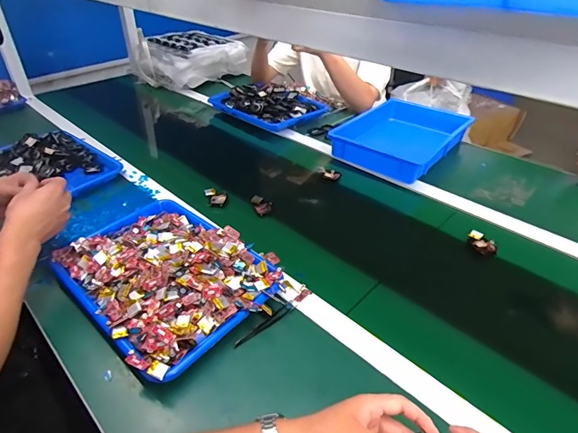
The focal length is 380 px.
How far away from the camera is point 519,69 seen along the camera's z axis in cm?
30.6

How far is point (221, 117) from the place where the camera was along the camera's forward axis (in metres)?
1.24

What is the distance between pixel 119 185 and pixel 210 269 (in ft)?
1.29

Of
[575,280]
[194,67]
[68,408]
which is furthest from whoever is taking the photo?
[194,67]

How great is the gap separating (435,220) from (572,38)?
56.2 cm

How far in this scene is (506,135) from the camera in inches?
92.49

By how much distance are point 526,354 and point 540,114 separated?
5.607 feet

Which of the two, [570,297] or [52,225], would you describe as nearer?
[52,225]

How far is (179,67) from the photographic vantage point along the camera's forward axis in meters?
1.22

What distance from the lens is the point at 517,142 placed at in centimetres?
239.8

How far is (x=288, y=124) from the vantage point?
1.05m

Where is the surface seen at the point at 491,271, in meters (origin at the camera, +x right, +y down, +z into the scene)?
(0.613, 0.168, 1.212)

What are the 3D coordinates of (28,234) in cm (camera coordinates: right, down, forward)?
(-36.7, 2.5, 50.6)

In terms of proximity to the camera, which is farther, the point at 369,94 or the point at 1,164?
the point at 369,94

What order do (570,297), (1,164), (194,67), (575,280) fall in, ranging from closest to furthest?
(575,280)
(1,164)
(570,297)
(194,67)

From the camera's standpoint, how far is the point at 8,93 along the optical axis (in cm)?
114.7

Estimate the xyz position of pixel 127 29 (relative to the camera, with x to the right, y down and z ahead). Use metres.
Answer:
(-0.579, -0.668, 1.310)

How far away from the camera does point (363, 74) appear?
1187 mm

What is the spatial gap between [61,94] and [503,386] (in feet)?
5.17

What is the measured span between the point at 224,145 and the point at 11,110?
2.694 feet

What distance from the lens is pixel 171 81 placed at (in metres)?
1.28

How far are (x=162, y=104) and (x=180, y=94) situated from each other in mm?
76

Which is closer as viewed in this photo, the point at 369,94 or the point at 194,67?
the point at 369,94
